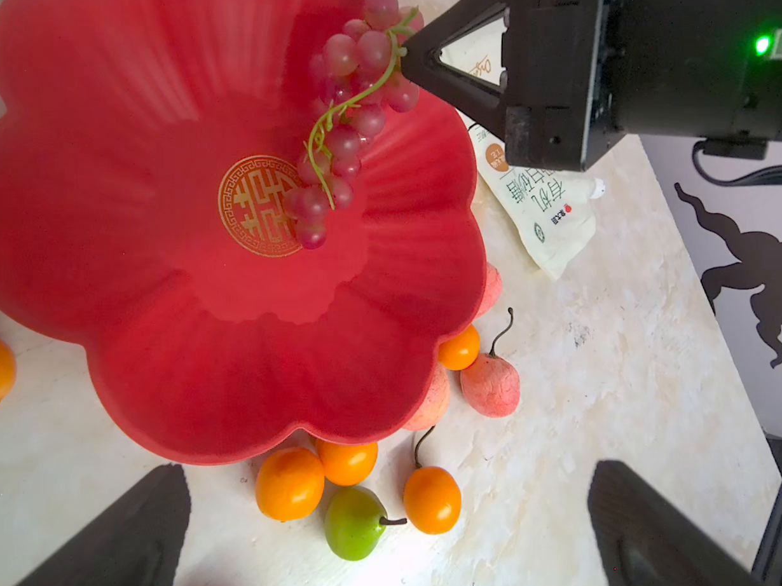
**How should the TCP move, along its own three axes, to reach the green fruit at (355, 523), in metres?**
Measured from the fingertips in the tool frame, the green fruit at (355, 523) lies 0.013 m to the left, 0.123 m down and 0.071 m forward.

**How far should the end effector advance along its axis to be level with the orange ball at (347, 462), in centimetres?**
8.8 cm from the fingertips.

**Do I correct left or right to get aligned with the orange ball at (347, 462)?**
Left!

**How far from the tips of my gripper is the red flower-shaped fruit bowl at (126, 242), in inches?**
The red flower-shaped fruit bowl at (126, 242) is 7.0 in away.

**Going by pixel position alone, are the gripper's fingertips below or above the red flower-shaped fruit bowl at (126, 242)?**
In the camera image, the gripper's fingertips are below the red flower-shaped fruit bowl at (126, 242).

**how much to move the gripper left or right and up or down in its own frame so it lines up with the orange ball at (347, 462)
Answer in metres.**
To line the gripper up with the orange ball at (347, 462) in its own frame, it should move 0.017 m to the left and 0.101 m down.

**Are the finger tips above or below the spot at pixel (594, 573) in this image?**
The finger tips appear above the spot at pixel (594, 573) in the image.

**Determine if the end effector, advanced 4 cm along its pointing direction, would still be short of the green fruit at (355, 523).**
yes

